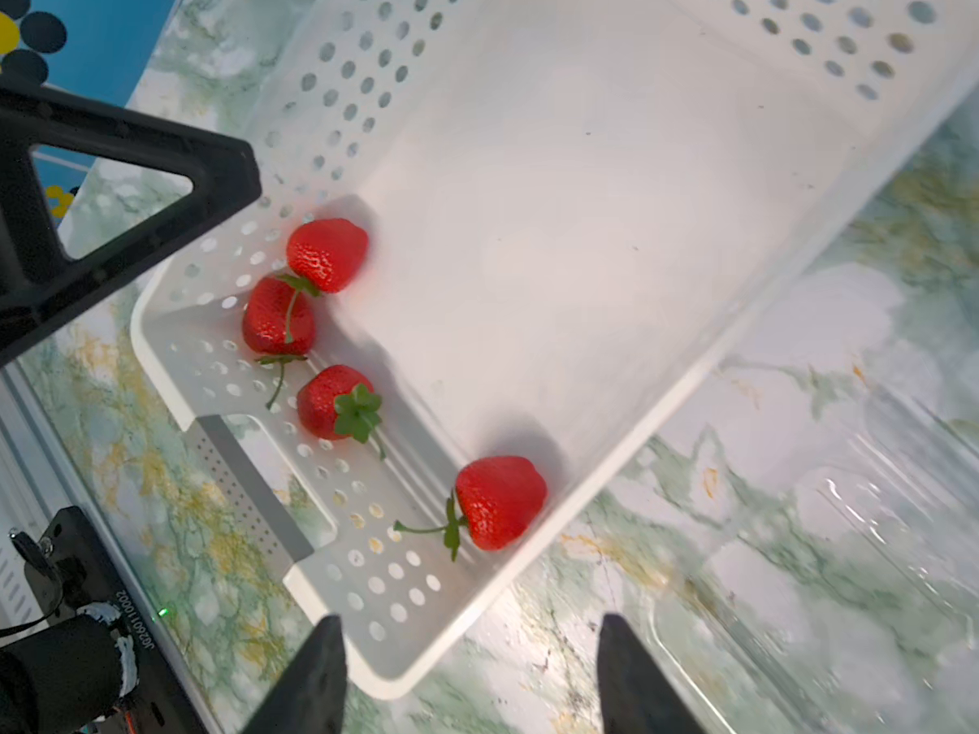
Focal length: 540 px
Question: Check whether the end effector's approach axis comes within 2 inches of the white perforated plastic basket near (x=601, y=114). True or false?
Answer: false

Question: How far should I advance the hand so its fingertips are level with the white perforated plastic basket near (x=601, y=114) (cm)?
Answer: around 22.4 centimetres

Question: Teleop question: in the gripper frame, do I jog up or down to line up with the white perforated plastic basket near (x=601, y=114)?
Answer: up

